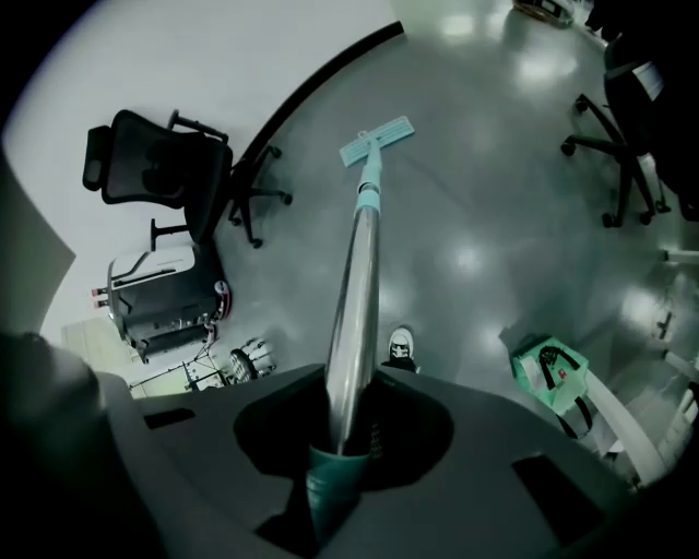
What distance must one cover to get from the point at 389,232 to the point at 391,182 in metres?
0.224

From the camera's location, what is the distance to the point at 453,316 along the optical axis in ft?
2.024

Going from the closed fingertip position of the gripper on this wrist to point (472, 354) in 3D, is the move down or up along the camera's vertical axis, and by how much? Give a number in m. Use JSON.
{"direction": "down", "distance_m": 0.274}

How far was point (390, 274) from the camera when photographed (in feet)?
2.355

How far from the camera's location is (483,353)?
22.34 inches

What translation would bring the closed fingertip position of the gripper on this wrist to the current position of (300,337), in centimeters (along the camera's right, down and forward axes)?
(-31.0, 32.5, 91.1)

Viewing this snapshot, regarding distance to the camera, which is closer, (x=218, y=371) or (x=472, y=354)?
(x=472, y=354)

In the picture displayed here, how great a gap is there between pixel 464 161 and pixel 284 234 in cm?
101.0

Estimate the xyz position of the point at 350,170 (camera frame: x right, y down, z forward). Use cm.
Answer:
(0.1, -54.0, 73.1)

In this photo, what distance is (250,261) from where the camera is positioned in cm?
116.4

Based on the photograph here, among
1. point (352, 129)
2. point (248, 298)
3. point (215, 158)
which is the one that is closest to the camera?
point (215, 158)

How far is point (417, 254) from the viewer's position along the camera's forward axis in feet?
2.150

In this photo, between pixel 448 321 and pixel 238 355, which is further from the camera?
pixel 238 355

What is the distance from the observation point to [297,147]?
851 millimetres

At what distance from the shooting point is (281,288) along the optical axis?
1.036m

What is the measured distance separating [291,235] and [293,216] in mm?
112

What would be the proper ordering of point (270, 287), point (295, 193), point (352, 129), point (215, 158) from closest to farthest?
point (215, 158)
point (352, 129)
point (295, 193)
point (270, 287)

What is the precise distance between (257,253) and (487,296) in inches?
54.38

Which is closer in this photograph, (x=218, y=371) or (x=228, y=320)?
(x=228, y=320)

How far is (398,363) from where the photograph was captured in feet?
2.113

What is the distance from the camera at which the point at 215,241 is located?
1441 mm

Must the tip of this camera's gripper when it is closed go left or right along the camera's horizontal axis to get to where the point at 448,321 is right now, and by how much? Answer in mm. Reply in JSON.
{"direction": "right", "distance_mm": 425}

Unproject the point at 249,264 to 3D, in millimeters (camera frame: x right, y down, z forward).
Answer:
(-784, -118, 1177)

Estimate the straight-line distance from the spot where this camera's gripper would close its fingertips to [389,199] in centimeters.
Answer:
72.2

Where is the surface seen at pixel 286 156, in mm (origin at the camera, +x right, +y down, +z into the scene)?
(-413, -808, 897)

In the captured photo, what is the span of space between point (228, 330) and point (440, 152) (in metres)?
2.263

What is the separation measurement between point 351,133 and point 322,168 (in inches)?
9.50
